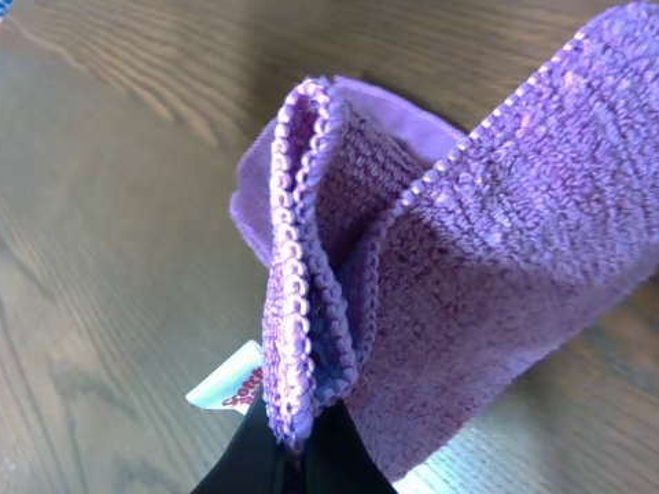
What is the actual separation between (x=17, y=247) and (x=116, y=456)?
24.4 centimetres

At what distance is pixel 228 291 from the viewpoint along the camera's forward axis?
273mm

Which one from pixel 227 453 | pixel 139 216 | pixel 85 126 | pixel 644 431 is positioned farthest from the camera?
pixel 85 126

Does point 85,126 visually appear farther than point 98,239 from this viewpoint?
Yes

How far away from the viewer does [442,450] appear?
0.649ft

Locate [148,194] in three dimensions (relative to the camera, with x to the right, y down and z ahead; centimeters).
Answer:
(-13.8, -4.0, 33.0)

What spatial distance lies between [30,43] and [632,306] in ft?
2.063

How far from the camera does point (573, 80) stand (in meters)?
0.100

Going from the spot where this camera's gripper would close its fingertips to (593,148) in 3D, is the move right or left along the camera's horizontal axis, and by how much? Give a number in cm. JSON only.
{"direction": "right", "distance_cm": 6.7}

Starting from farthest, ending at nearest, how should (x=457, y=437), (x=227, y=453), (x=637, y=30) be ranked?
(x=457, y=437), (x=637, y=30), (x=227, y=453)

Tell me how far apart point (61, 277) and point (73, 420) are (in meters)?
0.119

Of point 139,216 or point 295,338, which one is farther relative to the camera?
point 139,216

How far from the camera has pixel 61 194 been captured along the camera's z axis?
39.0 cm

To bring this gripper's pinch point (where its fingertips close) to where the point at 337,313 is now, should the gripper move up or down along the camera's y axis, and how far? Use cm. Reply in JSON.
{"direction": "up", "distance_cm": 2.3}

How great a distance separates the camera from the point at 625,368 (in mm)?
177

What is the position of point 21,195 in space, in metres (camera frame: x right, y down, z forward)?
(-0.313, -0.052, 0.426)

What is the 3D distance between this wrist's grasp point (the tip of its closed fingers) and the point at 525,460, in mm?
134

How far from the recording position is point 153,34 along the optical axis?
1.240ft

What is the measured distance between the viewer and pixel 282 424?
0.068 meters

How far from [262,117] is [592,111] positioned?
22.4 centimetres

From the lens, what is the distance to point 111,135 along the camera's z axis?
1.222 feet

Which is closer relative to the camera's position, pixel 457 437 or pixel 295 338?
pixel 295 338

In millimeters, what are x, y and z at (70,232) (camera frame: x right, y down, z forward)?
(-225, -12, 368)

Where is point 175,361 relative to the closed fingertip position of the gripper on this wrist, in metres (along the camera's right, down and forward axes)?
(-0.092, 0.040, 0.185)

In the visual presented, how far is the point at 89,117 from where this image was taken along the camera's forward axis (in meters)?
0.396

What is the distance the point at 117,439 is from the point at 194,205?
0.548 ft
